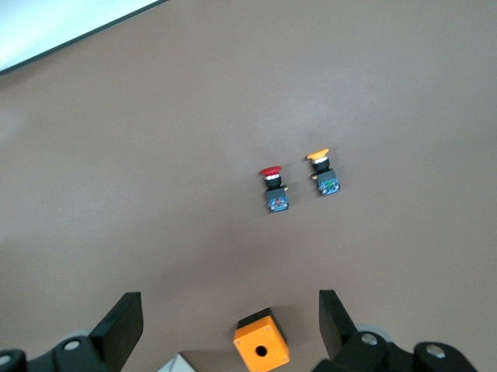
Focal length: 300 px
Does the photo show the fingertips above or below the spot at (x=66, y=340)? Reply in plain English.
The fingertips appear above the spot at (x=66, y=340) in the photo.
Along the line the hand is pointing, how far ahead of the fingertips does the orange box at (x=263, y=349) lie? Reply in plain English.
In the gripper's forward direction, the gap from the tips to the orange box at (x=263, y=349) measures 34 cm.
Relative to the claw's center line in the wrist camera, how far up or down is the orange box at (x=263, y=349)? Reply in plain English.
Aligning the fingers with the orange box at (x=263, y=349), as seen in the wrist camera, takes a vertical move of 27 cm down.
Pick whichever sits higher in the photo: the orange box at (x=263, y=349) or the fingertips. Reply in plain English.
In the photo, the fingertips appear higher than the orange box at (x=263, y=349).
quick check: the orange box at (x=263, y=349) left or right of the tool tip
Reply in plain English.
The orange box at (x=263, y=349) lies to the gripper's right.
